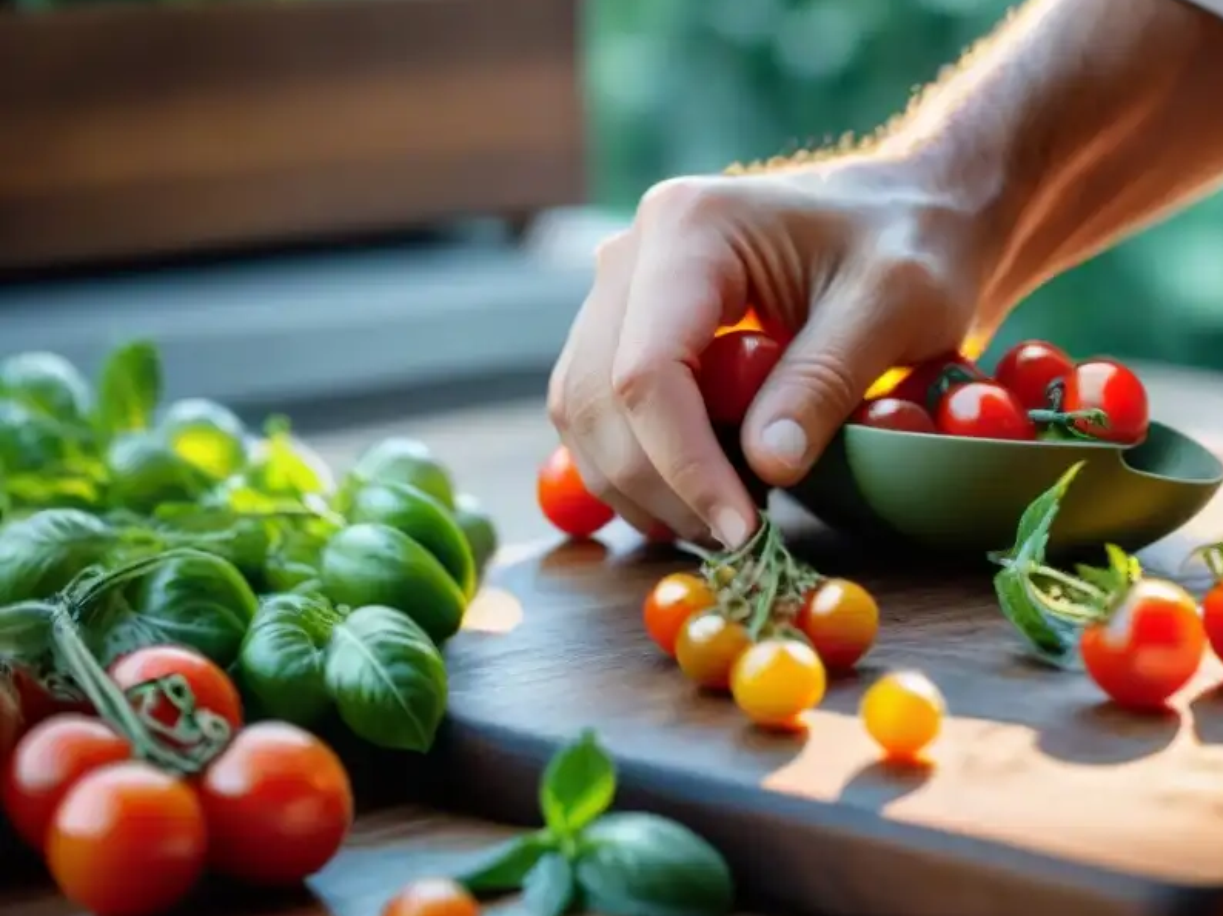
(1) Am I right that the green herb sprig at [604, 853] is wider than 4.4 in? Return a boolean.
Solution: false
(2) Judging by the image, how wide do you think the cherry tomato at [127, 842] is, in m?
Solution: About 0.040 m.
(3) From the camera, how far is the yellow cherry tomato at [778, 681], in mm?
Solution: That's 907 mm.
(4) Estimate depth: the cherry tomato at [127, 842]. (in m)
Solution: The camera is 0.831 m from the cherry tomato at [127, 842].
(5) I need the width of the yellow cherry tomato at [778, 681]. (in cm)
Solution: Best guess: 2.5 cm.
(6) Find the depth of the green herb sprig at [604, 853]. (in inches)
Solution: 33.4 in from the camera.
